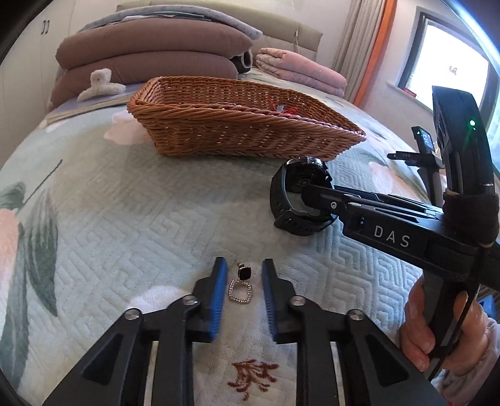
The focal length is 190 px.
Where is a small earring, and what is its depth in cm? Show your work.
Pixel: (243, 271)
Endpoints: (231, 280), (251, 286)
Size in pixels = √((251 - 231)² + (286 - 280)²) = 21 px
True size ≈ 1.3 cm
Depth = focal length · true size / size in pixels = 190 · 1.3 / 21 = 11.8 cm
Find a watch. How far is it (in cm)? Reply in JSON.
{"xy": [302, 171], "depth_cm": 16.3}
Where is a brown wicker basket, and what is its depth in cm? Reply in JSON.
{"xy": [188, 114], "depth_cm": 13.0}
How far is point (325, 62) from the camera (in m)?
1.55
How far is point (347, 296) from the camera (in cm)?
12.3
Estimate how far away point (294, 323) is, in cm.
6.8
